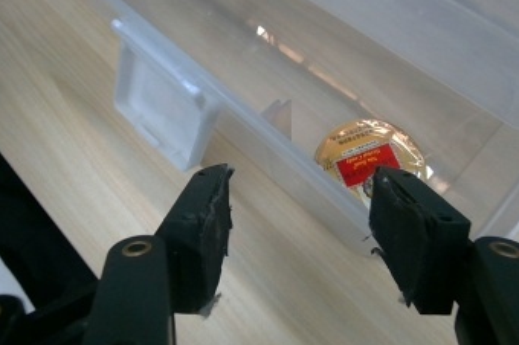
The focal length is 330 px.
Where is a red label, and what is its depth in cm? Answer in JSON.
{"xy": [354, 167], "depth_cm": 20.7}
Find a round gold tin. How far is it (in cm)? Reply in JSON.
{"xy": [367, 144], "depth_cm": 21.1}
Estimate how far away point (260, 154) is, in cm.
24.1
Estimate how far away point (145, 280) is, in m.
0.060
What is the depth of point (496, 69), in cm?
25.2
